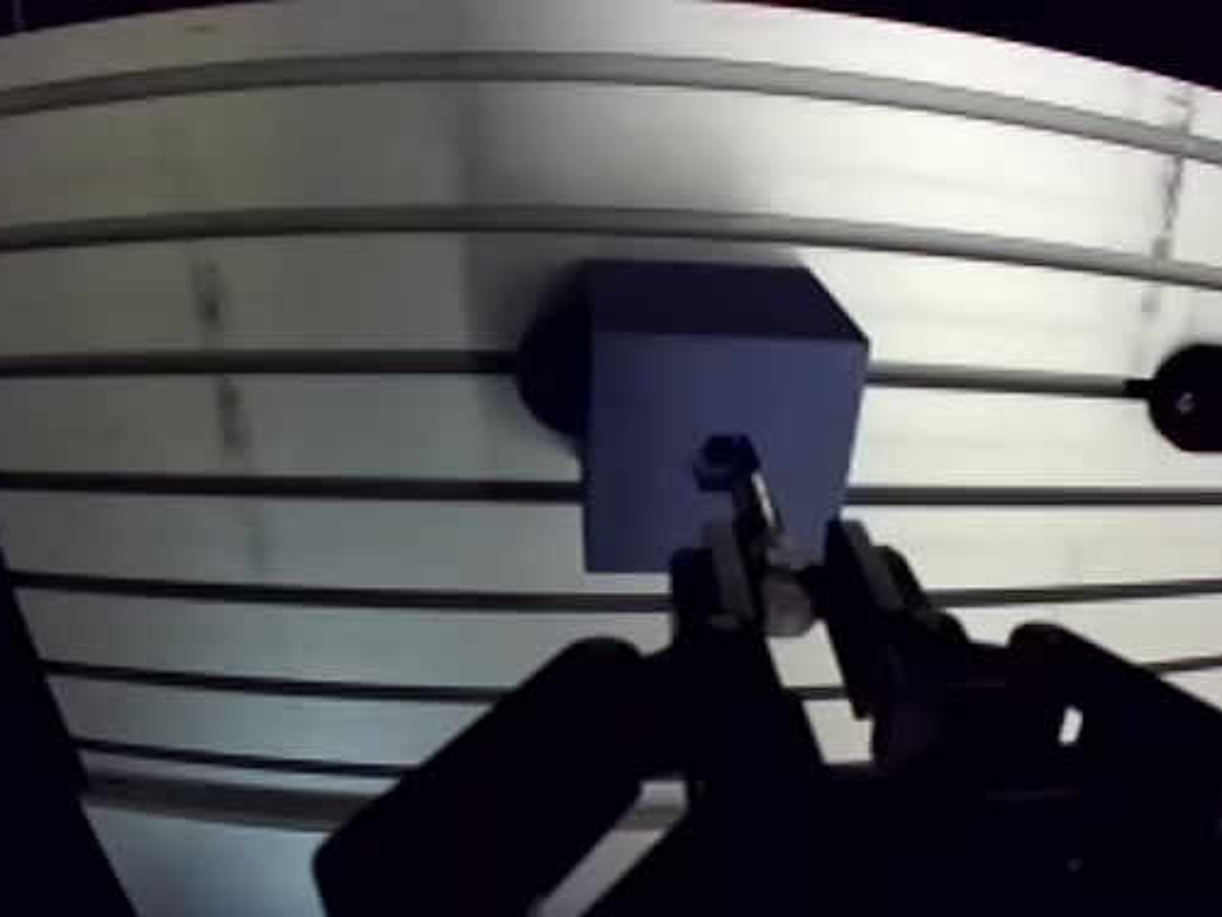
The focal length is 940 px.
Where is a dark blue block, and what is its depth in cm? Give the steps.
Position in the image: (730, 352)
Edges: (589, 418), (854, 418)
Size in pixels = 854 − 589 = 265 px
Actual size ≈ 7.3 cm
Depth = focal length × actual size / size in pixels = 940 × 7.3 / 265 = 25.9 cm
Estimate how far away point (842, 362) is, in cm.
24.6
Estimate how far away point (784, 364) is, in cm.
24.5
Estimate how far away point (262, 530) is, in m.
0.34
